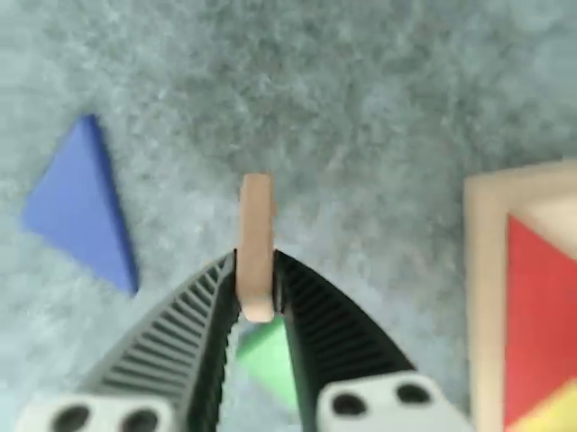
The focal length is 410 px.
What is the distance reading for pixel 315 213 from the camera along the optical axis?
14.2 centimetres

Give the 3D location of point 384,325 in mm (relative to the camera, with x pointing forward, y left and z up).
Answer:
(159, -38, -43)

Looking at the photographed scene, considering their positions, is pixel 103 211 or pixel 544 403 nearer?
pixel 103 211

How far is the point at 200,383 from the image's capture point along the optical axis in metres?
0.080

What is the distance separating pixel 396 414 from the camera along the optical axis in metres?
0.068

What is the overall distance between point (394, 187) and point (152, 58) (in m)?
0.087

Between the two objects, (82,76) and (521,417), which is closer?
(82,76)

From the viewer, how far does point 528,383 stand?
0.510 feet

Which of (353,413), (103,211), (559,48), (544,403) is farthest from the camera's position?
(544,403)

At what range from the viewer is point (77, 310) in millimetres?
164

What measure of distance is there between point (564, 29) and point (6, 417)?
10.62 inches

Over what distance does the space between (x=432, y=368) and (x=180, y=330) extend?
0.384 ft

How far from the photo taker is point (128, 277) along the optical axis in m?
0.147

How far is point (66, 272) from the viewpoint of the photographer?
0.516 feet

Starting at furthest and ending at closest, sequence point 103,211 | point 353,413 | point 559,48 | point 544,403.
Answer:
point 544,403 > point 103,211 > point 559,48 > point 353,413

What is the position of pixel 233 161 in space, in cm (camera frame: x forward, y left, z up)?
(13.6, 1.8, 1.8)

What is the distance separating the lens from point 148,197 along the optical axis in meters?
0.143

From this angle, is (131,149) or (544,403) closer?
(131,149)

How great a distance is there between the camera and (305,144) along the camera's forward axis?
0.132m

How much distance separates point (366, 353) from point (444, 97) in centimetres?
8.2

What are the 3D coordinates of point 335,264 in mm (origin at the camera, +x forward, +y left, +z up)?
(149, -18, -18)

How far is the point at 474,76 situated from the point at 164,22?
0.304 feet

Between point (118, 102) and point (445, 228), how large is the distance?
116 millimetres
